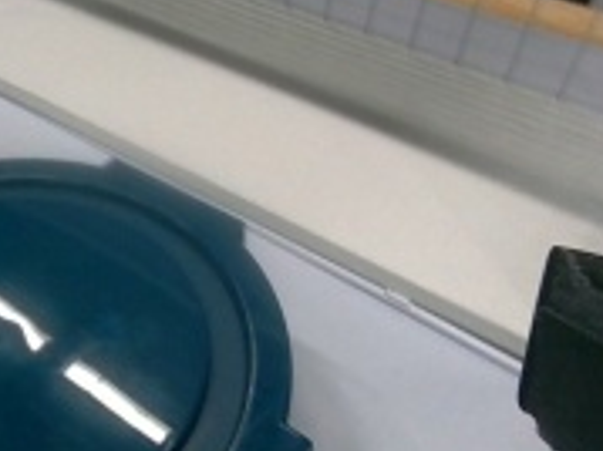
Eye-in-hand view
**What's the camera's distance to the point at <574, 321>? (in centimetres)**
9.2 cm.

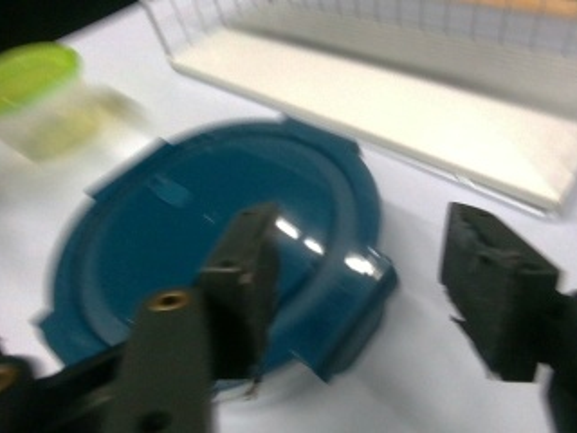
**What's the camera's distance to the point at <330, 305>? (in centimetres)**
13.9 cm.

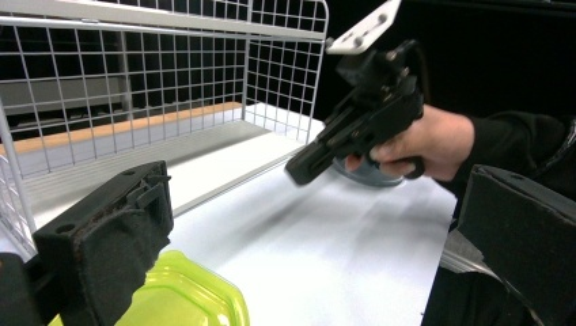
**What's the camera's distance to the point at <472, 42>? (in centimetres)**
100.4 cm.

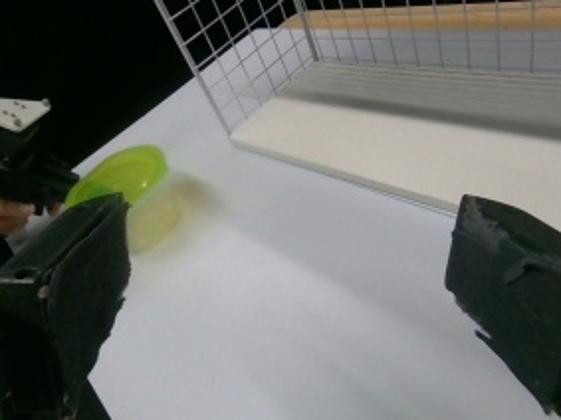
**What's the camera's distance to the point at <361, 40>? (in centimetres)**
52.4 cm.

